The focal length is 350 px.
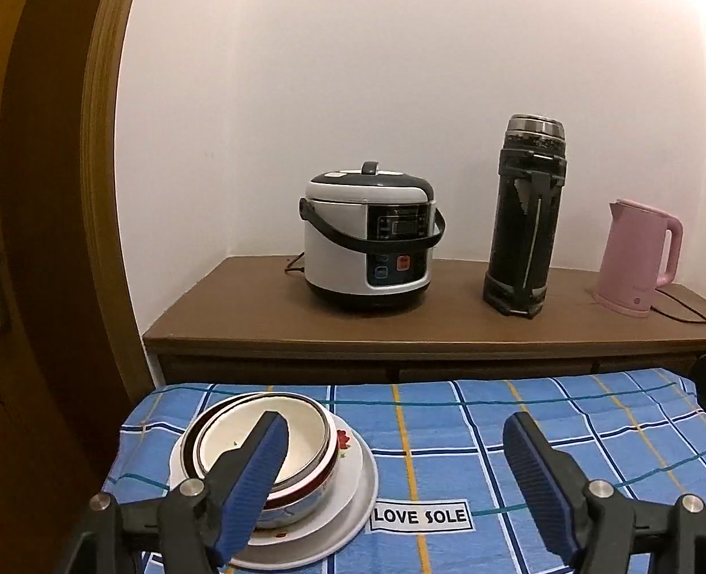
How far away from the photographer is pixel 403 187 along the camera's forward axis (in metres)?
0.474

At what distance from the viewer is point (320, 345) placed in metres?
0.458

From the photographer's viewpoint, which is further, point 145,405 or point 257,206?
point 257,206

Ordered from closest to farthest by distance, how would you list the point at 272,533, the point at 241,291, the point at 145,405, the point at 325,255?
the point at 272,533, the point at 145,405, the point at 325,255, the point at 241,291

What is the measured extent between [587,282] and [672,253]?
24.9 cm

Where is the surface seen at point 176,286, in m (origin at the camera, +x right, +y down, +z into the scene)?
(-0.317, -0.008, 0.573)

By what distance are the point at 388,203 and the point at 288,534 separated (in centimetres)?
40.6

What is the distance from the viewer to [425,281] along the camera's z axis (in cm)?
55.0

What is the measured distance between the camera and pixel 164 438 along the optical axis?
0.327 metres

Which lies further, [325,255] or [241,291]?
[241,291]

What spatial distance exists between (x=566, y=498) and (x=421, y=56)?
2.777 ft

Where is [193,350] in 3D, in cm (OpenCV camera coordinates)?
(-23.2, 8.5, 46.2)

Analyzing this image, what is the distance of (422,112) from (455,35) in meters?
0.225

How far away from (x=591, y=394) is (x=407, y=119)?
662mm

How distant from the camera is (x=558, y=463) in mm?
73

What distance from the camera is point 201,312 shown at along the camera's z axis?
53.3 cm

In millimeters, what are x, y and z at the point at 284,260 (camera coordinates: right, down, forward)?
(-158, -63, 803)

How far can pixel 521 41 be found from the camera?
632 millimetres

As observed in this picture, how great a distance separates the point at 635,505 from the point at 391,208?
0.452 m

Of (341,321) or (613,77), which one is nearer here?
(341,321)

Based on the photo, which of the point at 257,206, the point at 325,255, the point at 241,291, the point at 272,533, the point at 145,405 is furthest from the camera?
the point at 257,206

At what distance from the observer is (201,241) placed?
0.672m

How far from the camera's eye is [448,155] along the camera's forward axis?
750mm
